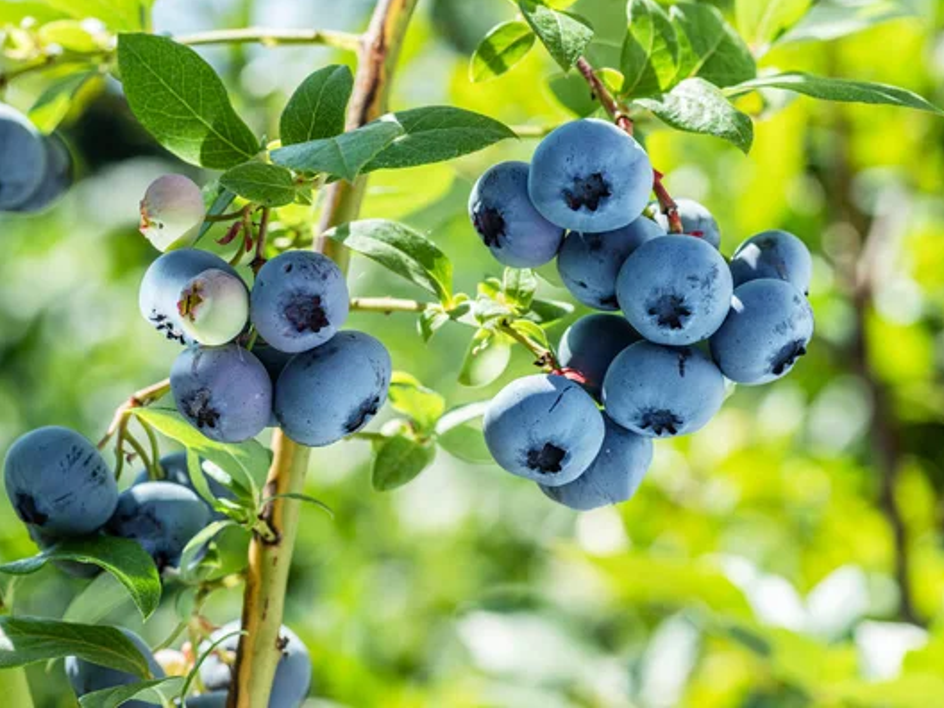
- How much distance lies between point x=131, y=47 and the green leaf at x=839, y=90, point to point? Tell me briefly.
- Best guess: 9.7 centimeters.
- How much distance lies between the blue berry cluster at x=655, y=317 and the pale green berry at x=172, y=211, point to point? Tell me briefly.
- Best guess: 6.7 centimeters.
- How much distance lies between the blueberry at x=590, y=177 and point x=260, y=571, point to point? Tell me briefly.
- Best guess: 7.9 centimeters.
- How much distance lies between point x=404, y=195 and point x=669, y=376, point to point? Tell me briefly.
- Best guess: 8.6 centimeters.
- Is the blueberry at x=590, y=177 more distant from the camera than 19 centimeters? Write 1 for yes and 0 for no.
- 1
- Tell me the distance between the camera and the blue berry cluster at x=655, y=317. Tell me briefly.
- I'd estimate 26.2 centimeters.
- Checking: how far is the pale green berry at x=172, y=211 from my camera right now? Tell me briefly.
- Approximately 25.6 centimeters.
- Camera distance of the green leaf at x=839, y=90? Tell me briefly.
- Roughly 26.2 centimeters.
